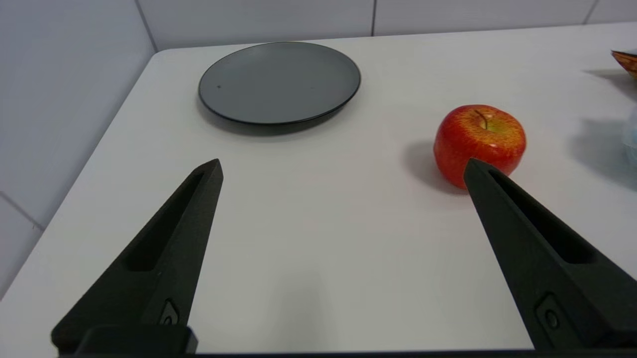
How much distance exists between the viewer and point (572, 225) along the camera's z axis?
0.959 feet

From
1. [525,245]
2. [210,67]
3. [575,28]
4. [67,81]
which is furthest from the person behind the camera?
[575,28]

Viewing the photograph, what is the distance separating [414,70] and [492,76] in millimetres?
113

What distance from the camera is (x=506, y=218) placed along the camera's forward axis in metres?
0.09

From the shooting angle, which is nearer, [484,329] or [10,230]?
[484,329]

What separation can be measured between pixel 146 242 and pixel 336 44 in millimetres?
554

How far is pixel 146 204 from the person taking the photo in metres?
0.32

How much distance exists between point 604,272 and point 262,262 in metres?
0.24

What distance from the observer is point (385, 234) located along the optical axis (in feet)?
0.96

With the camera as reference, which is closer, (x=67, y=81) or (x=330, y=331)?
(x=330, y=331)

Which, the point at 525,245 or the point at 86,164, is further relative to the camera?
the point at 86,164

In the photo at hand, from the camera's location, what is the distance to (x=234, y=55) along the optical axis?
504 mm

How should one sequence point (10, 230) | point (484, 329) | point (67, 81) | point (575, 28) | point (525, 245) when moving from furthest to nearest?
1. point (575, 28)
2. point (67, 81)
3. point (10, 230)
4. point (484, 329)
5. point (525, 245)

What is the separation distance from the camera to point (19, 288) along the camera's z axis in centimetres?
26.5

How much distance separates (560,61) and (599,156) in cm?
23.1

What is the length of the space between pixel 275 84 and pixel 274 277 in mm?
299

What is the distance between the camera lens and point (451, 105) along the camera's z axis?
16.81 inches

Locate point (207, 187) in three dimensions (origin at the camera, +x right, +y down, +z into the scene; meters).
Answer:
(-0.037, 0.001, 0.103)

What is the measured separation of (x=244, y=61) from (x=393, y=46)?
10.01 inches

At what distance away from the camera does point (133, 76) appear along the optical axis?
1.637 ft

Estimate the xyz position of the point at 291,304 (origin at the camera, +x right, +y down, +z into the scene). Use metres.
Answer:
(-0.025, 0.094, 0.250)

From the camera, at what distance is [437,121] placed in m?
0.40

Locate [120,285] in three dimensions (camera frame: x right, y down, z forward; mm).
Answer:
(-44, 22, 68)
